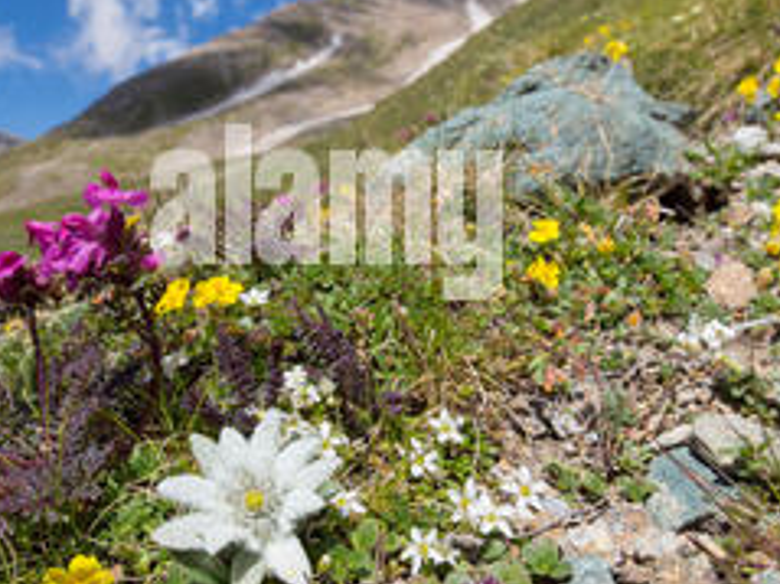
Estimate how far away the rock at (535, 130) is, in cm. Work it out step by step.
Endpoints: (411, 141), (688, 108)
True size ≈ 18.4 cm
Size in pixels = √((688 - 411)² + (141 - 108)²) = 279 px
Focal length ≈ 630 px
Distance = focal length × true size / size in pixels = 630 × 18.4 / 279 = 41.5 cm
